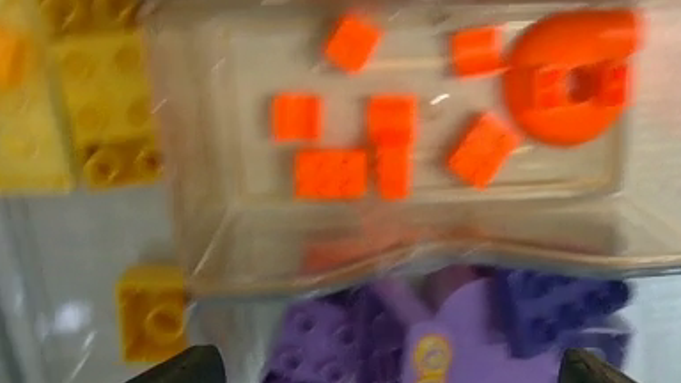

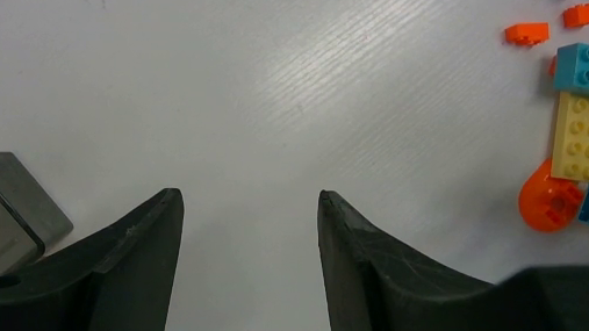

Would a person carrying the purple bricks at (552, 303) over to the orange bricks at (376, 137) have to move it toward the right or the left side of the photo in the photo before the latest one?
Left.
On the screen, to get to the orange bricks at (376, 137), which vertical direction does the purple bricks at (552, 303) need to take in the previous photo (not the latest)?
Up.
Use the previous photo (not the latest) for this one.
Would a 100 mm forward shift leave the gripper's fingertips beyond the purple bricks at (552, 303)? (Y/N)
Y.
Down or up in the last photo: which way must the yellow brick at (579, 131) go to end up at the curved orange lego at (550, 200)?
Down.
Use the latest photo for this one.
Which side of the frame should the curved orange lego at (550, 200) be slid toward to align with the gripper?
Left.
